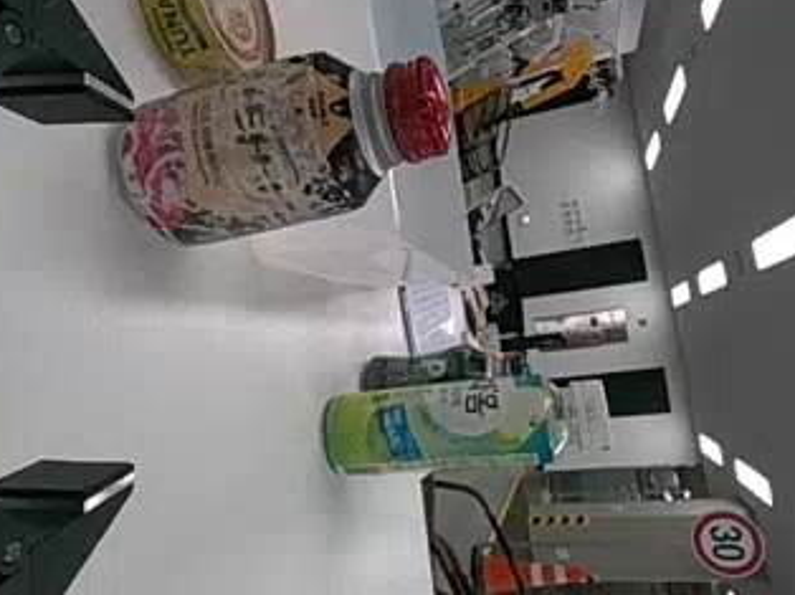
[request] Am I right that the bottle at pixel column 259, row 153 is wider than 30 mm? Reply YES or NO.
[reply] YES.
